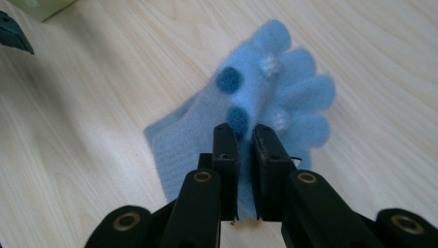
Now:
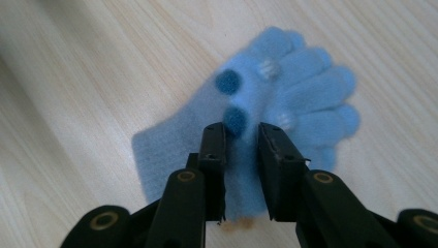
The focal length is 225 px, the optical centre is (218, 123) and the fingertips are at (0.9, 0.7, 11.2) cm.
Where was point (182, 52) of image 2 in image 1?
[179, 67]
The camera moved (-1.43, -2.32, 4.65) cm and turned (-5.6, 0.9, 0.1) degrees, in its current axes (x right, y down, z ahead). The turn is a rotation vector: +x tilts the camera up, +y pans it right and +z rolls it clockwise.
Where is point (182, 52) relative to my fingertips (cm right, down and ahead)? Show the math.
In image 1: (179, 67)
Lens distortion: small
Corrected for the turn = (179, 67) rotated by (5.6, -0.9, -0.1) degrees = (174, 43)
Parallax in y = 43 - 52 = -9 px, too small to triangulate
Estimated depth ≈ 15.2 cm
Right of the camera = (x - centre x) × depth / focal length = (182 - 218) × 15.2 / 225 = -2.4 cm
Down from the camera = (y - centre y) × depth / focal length = (52 - 123) × 15.2 / 225 = -4.8 cm
Offset = (right, down, depth) - fingertips = (-2.4, -4.8, 15.2) - (0.9, 0.7, 11.2) = (-3.3, -5.5, 4.0) cm
Would the fingertips close on that exact spot? no
